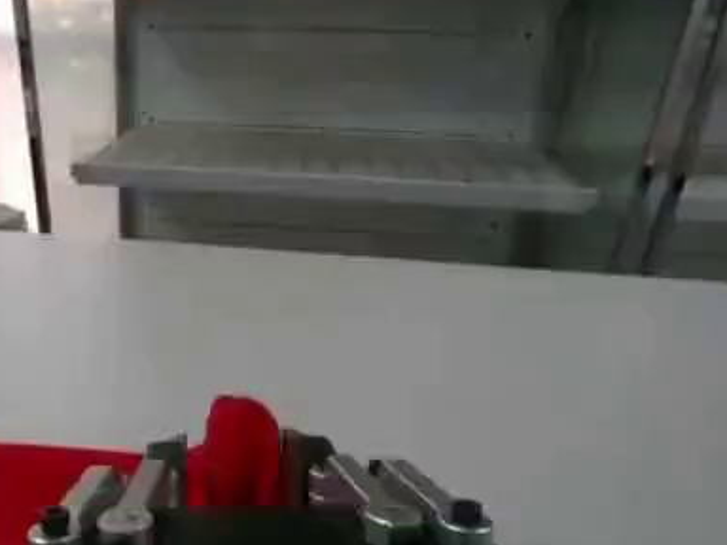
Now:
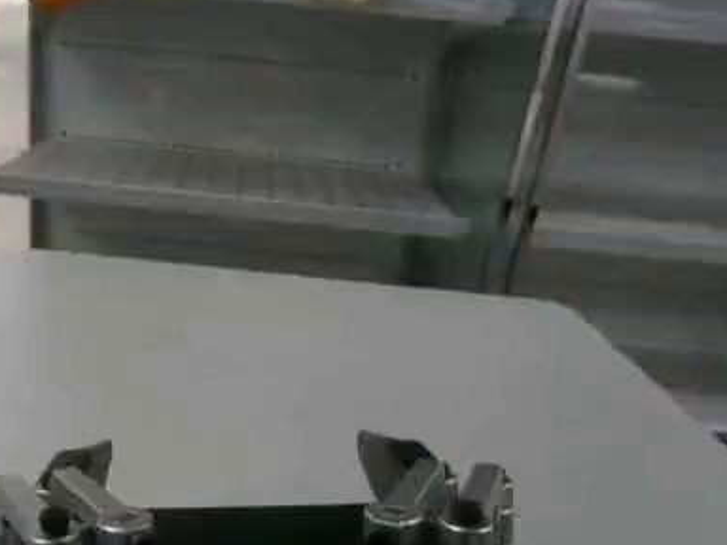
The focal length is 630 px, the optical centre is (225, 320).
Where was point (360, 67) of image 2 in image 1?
[466, 29]
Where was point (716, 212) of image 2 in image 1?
out of view
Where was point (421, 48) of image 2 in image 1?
[536, 3]
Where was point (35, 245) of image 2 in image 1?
[123, 234]
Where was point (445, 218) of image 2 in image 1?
[569, 190]
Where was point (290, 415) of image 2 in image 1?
[425, 427]
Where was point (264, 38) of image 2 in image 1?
[358, 6]
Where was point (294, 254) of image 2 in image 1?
[393, 236]
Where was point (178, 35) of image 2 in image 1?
[267, 9]
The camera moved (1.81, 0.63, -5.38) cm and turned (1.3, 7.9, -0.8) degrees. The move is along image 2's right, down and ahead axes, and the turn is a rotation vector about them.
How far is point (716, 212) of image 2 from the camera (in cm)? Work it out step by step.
Same point in image 1: out of view, so can't triangulate
Depth ≈ 139.1 cm
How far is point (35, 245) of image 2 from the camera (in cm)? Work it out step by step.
Same point in image 1: (123, 234)
Lens distortion: small
Without the rotation = (123, 234) rotated by (-1.3, -7.9, 0.8) degrees = (33, 244)
Disparity in x = 33 - 35 = -2 px, too small to triangulate
Depth ≈ 157.0 cm
